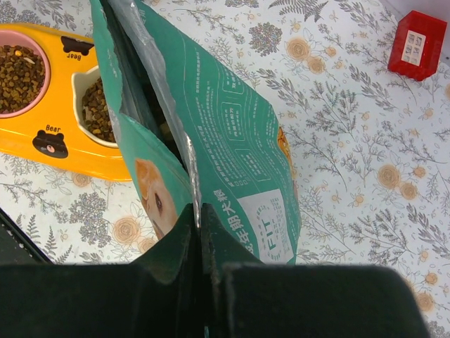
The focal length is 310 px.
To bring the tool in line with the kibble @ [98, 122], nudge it left.
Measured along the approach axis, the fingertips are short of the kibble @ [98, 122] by 253 millimetres.
